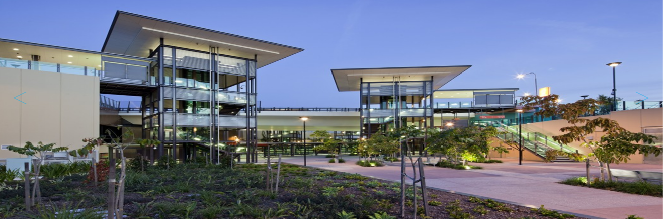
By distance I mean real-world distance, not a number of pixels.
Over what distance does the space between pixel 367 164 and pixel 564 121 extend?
16741 mm

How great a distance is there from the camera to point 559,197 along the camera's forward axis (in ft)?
36.7

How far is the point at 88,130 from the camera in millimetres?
21297

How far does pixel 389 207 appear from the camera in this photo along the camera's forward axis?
8.66 metres

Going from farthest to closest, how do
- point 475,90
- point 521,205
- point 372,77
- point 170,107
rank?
1. point 475,90
2. point 372,77
3. point 170,107
4. point 521,205

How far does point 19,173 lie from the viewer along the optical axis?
14953 mm

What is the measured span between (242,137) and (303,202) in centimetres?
3503

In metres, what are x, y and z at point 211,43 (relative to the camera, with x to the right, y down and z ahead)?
(-8.28, -4.58, 26.39)

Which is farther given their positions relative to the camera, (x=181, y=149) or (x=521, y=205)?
(x=181, y=149)

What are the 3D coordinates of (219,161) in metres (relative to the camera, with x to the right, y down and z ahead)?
(-7.52, 3.50, 25.58)

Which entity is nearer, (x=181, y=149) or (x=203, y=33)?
(x=203, y=33)

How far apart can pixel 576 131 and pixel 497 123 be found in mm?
25464

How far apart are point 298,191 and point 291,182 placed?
2.45 metres

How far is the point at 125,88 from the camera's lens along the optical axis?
88.5 ft

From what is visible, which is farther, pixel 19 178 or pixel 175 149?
pixel 175 149

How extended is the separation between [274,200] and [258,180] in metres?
3.37

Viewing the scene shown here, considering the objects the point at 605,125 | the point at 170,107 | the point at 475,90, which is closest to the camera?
the point at 605,125

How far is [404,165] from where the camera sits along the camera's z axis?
7.97 metres

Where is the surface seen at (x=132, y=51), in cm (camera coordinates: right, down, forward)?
(-1454, -426, 2795)

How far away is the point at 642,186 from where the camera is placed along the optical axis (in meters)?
11.8

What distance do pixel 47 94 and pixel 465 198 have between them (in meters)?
21.1

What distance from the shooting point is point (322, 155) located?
47719 mm

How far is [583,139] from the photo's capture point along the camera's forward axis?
44.5 feet
